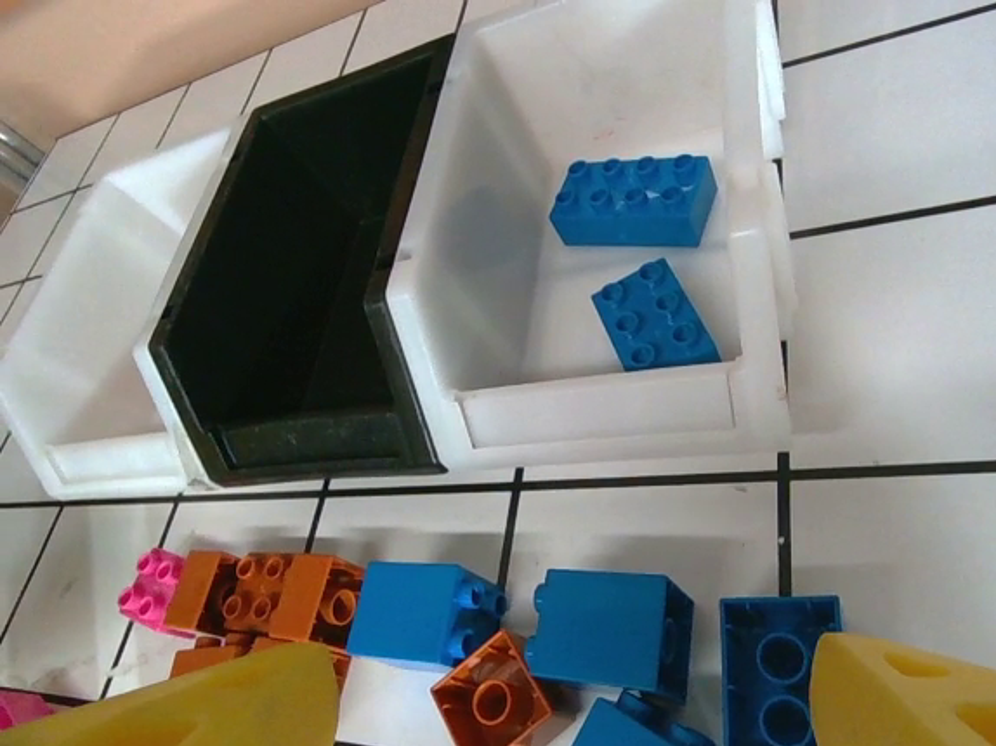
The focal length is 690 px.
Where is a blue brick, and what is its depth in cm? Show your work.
Position in the image: (425, 615)
Edges: (416, 666), (441, 563)
Apparent size = sqrt((441 - 416)^2 + (666 - 563)^2) = 106 px
True size: about 3.3 cm
Depth = focal length * true size / apparent size = 690 * 3.3 / 106 = 21.5 cm
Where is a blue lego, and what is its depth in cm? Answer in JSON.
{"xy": [769, 634], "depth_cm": 18.8}
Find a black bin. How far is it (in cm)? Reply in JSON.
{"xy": [275, 347], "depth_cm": 32.3}
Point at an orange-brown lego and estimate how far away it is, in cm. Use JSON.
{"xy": [498, 712], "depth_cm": 21.3}
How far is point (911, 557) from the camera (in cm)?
19.8
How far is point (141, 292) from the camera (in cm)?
39.3
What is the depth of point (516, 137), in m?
0.30
